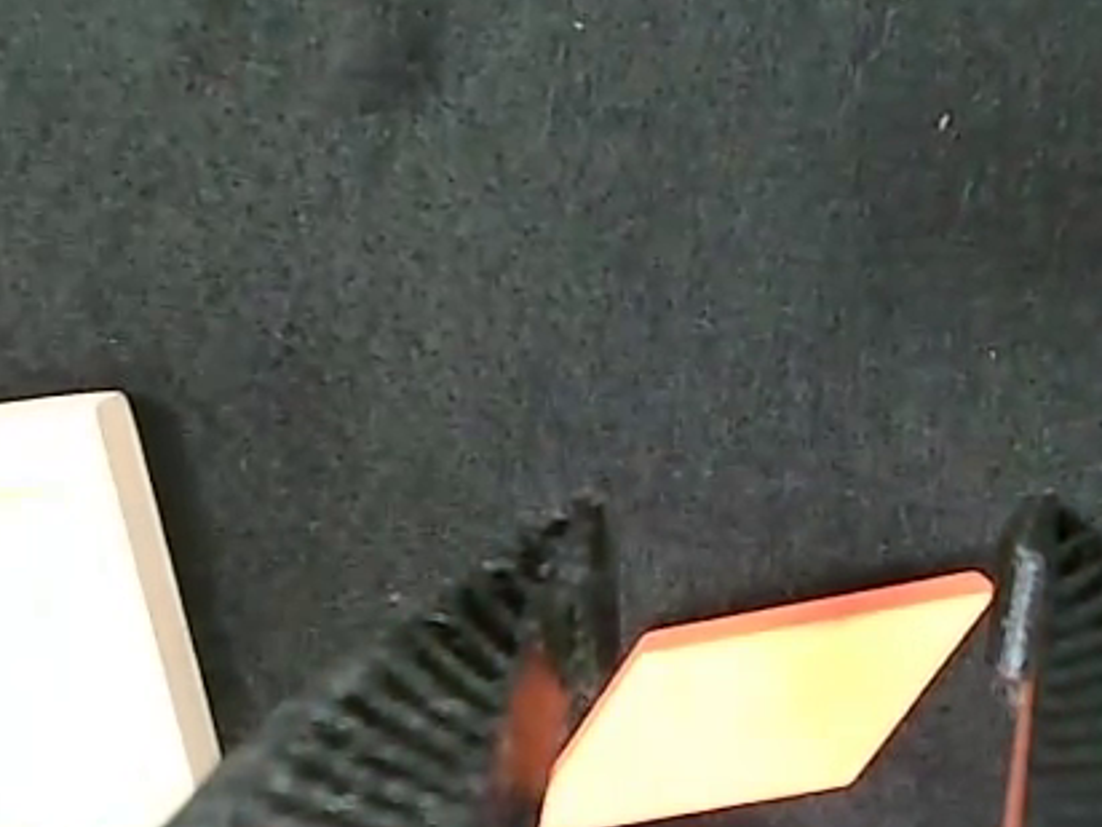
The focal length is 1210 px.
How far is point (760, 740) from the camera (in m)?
0.166
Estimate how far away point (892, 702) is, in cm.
16.4
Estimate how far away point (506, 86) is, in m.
0.154
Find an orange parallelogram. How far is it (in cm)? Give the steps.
Location: (763, 705)
Endpoints: (747, 612), (782, 797)
Span in the image = √((782 - 747)² + (797 - 612)²) = 188 px
True span ≈ 2.7 cm
Depth = focal length · true span / span in the image = 1210 · 2.7 / 188 = 17.4 cm
